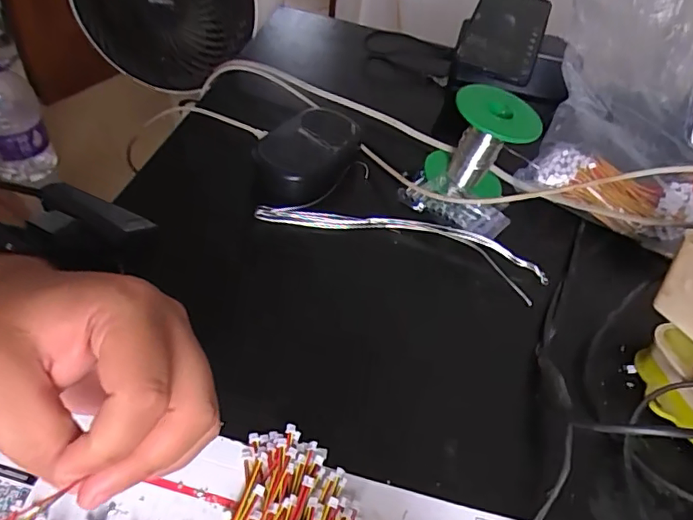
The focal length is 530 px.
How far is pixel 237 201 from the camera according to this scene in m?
0.39

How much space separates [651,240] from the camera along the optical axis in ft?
1.40

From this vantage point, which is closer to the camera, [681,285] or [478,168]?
[681,285]

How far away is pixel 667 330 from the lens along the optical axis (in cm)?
33.8

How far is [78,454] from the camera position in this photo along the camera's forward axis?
184mm

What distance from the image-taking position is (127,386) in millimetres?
186

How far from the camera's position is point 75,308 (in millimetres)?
197

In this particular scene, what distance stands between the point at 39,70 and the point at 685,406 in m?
1.50

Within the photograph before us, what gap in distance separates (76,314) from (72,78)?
1.30 metres

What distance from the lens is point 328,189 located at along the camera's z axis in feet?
1.33

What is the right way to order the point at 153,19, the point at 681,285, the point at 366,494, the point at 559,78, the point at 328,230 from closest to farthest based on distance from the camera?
the point at 366,494, the point at 681,285, the point at 328,230, the point at 559,78, the point at 153,19

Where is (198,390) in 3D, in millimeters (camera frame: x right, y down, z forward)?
(-59, 51, 210)

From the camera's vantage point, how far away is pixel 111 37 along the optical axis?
708 millimetres

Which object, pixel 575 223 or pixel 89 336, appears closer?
pixel 89 336

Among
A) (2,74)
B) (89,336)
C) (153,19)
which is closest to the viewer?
(89,336)

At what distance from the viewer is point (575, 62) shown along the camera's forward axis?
0.50m

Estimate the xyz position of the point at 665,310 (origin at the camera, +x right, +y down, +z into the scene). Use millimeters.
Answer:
(211, 33, 352)

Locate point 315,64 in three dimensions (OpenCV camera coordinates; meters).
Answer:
(-0.033, -0.214, 0.579)

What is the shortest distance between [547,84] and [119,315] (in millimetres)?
487

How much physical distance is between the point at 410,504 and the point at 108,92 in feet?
4.36

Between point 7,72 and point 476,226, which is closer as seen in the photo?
point 476,226

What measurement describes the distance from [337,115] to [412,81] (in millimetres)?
150

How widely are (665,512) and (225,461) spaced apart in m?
0.25
